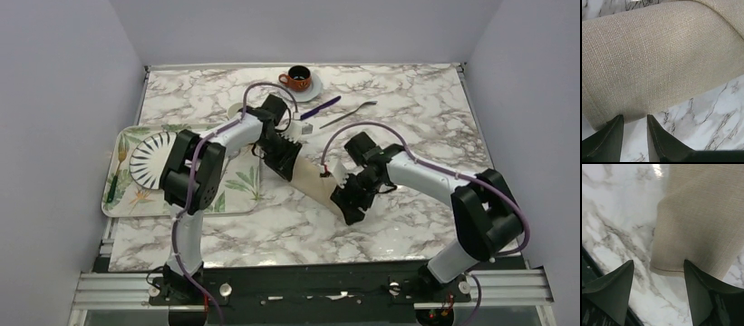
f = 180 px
can u tell if the napkin near (652, 56) is left or right of gripper
right
Determine if the end effector, advanced 0.028 m along its pointing direction, would still be short of the napkin near (652, 56).
no
